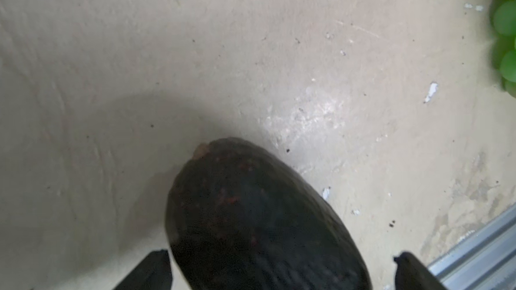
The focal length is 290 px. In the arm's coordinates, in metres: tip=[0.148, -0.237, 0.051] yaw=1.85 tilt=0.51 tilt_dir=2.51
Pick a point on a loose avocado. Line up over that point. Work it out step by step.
Loose avocado: pixel (268, 257)
Going straight down, the gripper lands at: (284, 269)
Error right in the image ≈ -0.010 m
Error up in the image ≈ 0.013 m
Image right, in the arm's axes = (cos(yaw), sin(yaw)) = (cos(1.85), sin(1.85)) = (-0.276, 0.961)
Image up, in the arm's axes = (-sin(yaw), cos(yaw)) = (-0.961, -0.276)
Move = error right * image right + error up * image up = -0.010 * (-0.276, 0.961) + 0.013 * (-0.961, -0.276) = (-0.010, -0.013) m
New position = tip + move = (0.148, -0.237) + (-0.010, -0.013) = (0.138, -0.250) m
Distance to move = sqrt((-0.010)^2 + (-0.013)^2) = 0.016 m
Lined up before moving (within 0.02 m)? 0.016 < 0.02, so yes
